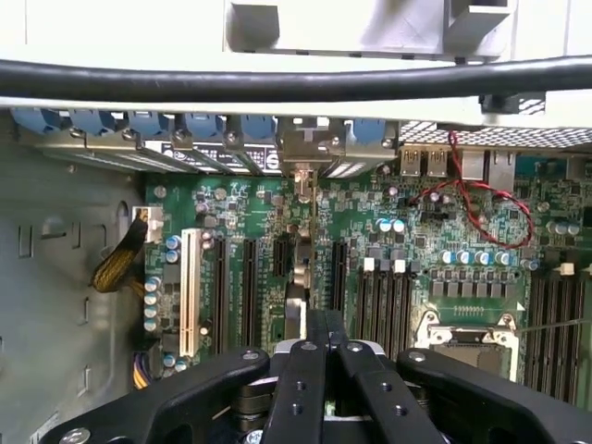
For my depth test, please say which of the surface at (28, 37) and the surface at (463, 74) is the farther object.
The surface at (28, 37).

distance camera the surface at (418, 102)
10.1 centimeters.

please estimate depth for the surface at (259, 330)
25.7 centimeters.

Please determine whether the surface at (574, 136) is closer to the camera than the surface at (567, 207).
Yes.

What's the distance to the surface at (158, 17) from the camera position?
26.2 centimeters.

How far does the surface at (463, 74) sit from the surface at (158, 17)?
25.3 centimeters.

